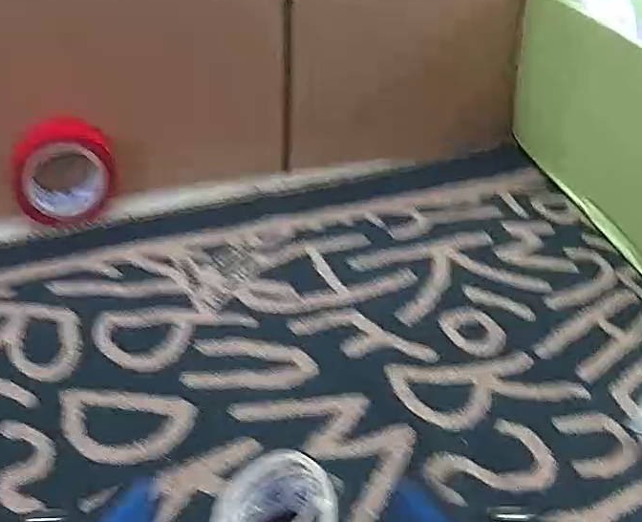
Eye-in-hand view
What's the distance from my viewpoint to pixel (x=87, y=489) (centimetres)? 18.2 centimetres.
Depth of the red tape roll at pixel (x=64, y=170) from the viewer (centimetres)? 30.6 centimetres.
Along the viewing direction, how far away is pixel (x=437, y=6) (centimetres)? 33.6 centimetres.
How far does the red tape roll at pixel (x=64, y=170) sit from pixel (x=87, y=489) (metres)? 0.169 metres.
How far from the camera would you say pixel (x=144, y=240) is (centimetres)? 29.3 centimetres.
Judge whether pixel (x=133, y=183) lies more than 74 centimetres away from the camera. Nope.
